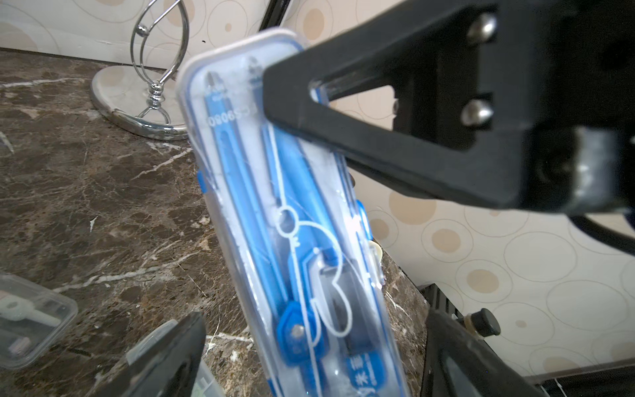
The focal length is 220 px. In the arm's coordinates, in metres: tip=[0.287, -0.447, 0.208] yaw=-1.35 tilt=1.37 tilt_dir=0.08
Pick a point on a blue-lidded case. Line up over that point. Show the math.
Blue-lidded case: pixel (287, 214)
Spot straight below the gripper: (314, 323)
Gap right in the picture ≈ -0.035 m
Gap up in the picture ≈ 0.015 m
Picture right, in the arm's axes = (cos(yaw), sin(yaw)) = (cos(-1.35), sin(-1.35)) = (0.219, -0.976)
Picture up, in the arm's axes = (-sin(yaw), cos(yaw)) = (0.976, 0.219)
Move = gap right × picture right + gap up × picture up = -0.035 × (0.219, -0.976) + 0.015 × (0.976, 0.219) = (0.007, 0.037) m
Goal = tip + move = (0.287, -0.447) + (0.007, 0.037) = (0.294, -0.410) m
Distance to move = √(0.007² + 0.037²) = 0.038 m
Already lined up (within 0.02 m)? 0.038 ≥ 0.02, so no
